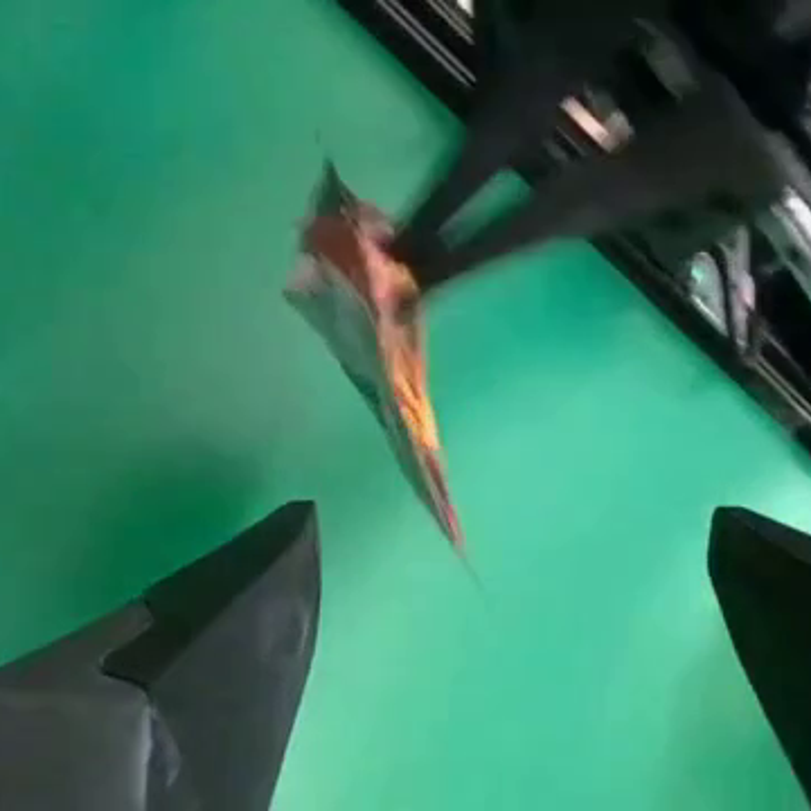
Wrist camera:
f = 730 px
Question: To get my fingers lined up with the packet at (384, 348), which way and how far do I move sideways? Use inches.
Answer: left by 1.0

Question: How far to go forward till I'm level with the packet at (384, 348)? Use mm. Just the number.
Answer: 33

